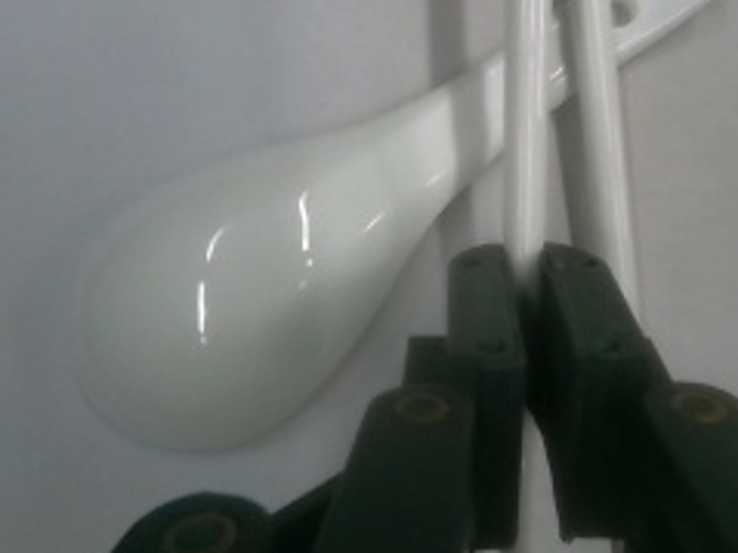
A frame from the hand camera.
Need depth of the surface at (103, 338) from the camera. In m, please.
Looks like 0.12m.
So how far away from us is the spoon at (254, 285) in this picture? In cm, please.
12cm or so.
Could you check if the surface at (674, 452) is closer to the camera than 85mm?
Yes.
